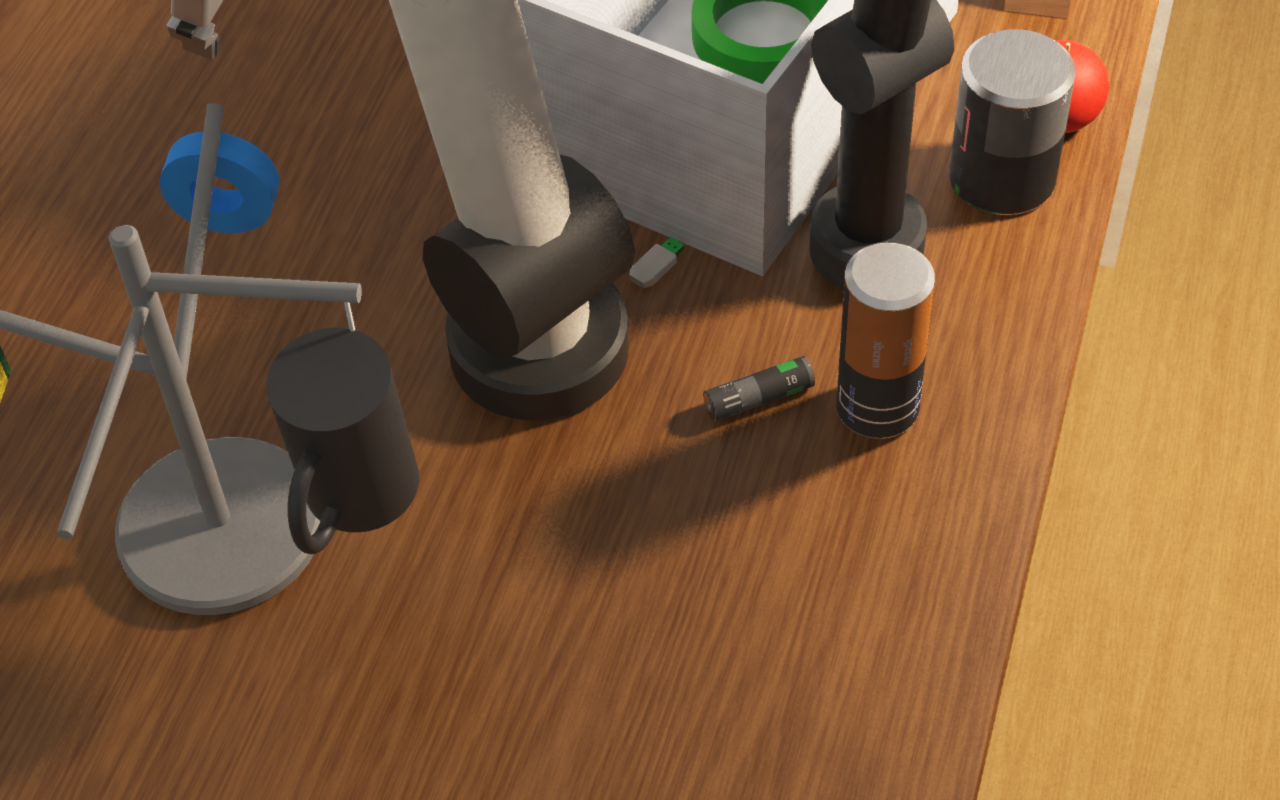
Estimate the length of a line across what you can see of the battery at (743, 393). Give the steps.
Real span ≈ 7.4 cm
Opposite edges: (706, 407), (812, 369)
Span in the image = sqrt((812 - 706)^2 + (407 - 369)^2) = 113 px
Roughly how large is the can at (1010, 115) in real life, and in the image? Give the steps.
Real span ≈ 12.5 cm
Opposite edges: (994, 213), (1025, 30)
Span in the image = sqrt((1025 - 994)^2 + (213 - 30)^2) = 186 px
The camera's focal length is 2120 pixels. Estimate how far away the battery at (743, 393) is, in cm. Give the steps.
Distance = focal length * real span / span in the image = 2120 * 7.4 / 113 = 138.8 cm
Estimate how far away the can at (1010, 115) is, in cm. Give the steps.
Distance = focal length * real span / span in the image = 2120 * 12.5 / 186 = 142.5 cm
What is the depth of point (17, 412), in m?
1.38
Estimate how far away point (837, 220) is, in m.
1.40
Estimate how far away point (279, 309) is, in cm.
142.4
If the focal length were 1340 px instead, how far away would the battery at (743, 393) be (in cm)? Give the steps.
Distance = focal length * real span / span in the image = 1340 * 7.4 / 113 = 87.8 cm
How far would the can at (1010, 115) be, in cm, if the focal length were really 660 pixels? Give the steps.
Distance = focal length * real span / span in the image = 660 * 12.5 / 186 = 44.4 cm
